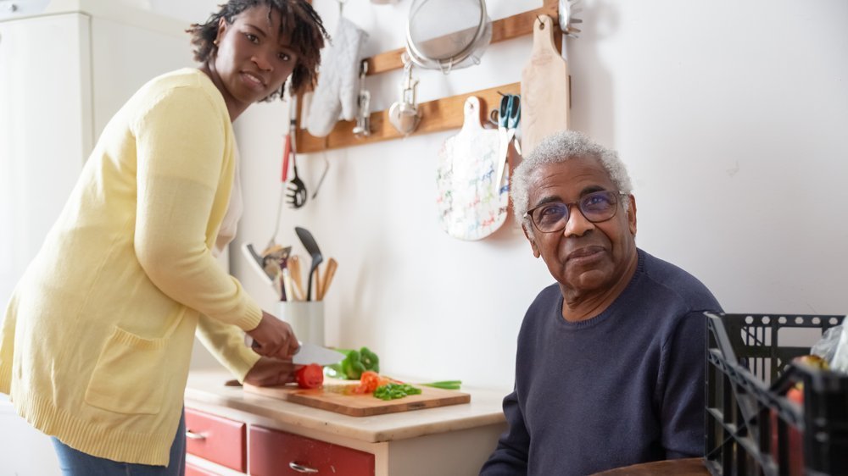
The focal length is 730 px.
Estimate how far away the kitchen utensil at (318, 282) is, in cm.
202.7
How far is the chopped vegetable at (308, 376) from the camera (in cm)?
156.9
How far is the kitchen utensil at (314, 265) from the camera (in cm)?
202.1
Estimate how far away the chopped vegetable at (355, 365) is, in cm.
176.6
